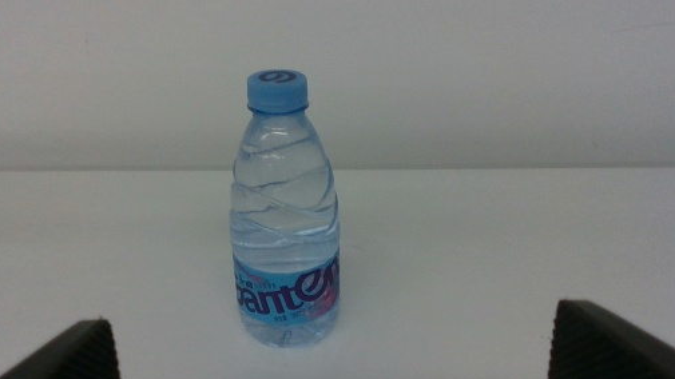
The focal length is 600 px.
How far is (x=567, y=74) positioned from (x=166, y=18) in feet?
1.25

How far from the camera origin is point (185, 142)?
2.015ft

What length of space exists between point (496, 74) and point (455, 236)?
0.19 m

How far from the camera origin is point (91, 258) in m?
0.45

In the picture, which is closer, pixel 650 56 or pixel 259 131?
pixel 259 131

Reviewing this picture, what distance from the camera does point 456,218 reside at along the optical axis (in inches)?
20.08

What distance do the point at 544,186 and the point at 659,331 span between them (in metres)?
0.20

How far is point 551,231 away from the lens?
0.49 meters

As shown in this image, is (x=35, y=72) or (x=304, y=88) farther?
(x=35, y=72)

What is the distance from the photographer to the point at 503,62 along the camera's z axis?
1.933 ft

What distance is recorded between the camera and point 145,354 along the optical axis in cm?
36.0

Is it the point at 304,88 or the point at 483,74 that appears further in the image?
the point at 483,74

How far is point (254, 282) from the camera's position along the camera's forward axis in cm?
33.2

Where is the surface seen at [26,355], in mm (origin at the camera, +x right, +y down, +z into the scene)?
(-189, 101, 356)

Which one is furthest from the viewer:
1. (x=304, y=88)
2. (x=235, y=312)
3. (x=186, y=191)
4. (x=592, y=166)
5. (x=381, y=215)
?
(x=592, y=166)

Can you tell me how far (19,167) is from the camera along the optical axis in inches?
24.43

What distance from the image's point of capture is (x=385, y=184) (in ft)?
1.85

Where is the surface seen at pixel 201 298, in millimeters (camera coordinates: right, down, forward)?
(-94, 75, 410)

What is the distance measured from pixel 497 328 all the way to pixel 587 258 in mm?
117

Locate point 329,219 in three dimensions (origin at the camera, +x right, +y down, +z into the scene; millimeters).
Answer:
(-4, 17, 331)

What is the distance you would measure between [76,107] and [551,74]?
464 millimetres

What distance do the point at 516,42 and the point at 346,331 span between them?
0.34 metres

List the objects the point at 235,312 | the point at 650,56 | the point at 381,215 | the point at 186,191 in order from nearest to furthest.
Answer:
1. the point at 235,312
2. the point at 381,215
3. the point at 186,191
4. the point at 650,56
